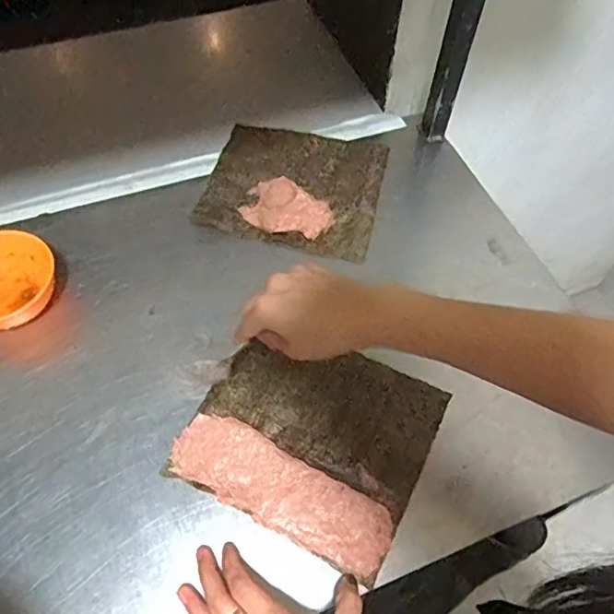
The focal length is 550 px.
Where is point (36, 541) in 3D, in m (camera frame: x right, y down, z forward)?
(-0.216, 0.188, 0.442)

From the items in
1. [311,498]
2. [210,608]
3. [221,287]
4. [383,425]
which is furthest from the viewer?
[221,287]

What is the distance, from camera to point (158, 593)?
1.399 feet

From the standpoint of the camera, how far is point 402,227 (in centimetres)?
63.2

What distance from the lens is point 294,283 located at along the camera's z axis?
40.5cm

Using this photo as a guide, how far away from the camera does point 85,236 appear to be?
1.997ft

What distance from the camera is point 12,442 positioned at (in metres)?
0.48

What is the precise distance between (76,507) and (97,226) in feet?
1.01

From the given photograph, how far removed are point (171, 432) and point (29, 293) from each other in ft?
0.68

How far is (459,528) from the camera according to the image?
24.18 inches

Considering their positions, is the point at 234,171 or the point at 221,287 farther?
the point at 234,171

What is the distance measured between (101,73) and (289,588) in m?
0.63

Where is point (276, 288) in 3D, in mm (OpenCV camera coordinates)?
(-23, -14, 411)

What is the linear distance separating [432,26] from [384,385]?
18.04 inches

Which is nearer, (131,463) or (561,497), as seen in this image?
(131,463)

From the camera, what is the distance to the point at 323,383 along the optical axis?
1.729 feet

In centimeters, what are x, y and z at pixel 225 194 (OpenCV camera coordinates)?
(-9.6, -13.2, 65.3)

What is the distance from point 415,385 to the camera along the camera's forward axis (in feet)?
1.72

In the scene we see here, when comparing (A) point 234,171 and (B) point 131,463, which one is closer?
(B) point 131,463

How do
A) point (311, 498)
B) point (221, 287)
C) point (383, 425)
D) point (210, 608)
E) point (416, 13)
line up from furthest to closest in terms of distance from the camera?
point (416, 13)
point (221, 287)
point (383, 425)
point (311, 498)
point (210, 608)

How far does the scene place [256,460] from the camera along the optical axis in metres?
0.47

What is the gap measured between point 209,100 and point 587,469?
24.41 inches
